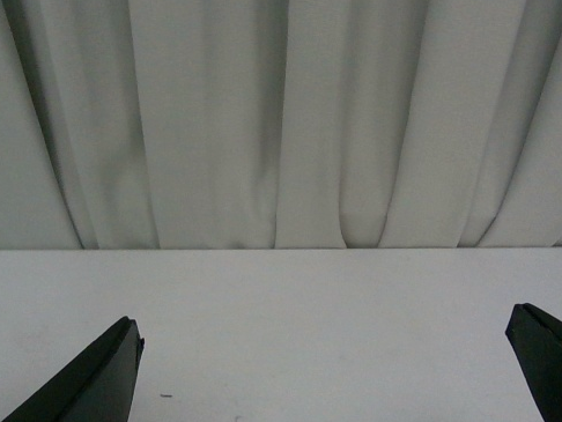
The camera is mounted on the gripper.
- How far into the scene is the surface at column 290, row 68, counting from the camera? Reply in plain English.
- The camera's distance to the surface at column 290, row 68 comes out to 16.3 in.
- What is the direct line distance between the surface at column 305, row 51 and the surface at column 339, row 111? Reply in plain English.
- In the real scene, the surface at column 305, row 51 and the surface at column 339, row 111 are separated by 2.7 in, point to point.
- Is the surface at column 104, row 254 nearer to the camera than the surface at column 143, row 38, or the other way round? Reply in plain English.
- In the comparison between the surface at column 143, row 38 and the surface at column 104, row 254, the closer to the camera is the surface at column 143, row 38.
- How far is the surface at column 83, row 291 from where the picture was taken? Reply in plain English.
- Seen from the camera, the surface at column 83, row 291 lies at a depth of 20.0 in.
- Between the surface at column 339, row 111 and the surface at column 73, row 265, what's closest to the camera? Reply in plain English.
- Of the two, the surface at column 339, row 111 and the surface at column 73, row 265, the one nearest the camera is the surface at column 339, row 111.
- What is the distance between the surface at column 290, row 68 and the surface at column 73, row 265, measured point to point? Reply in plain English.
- A string stretched from the surface at column 290, row 68 to the surface at column 73, row 265 would measure 13.9 in.
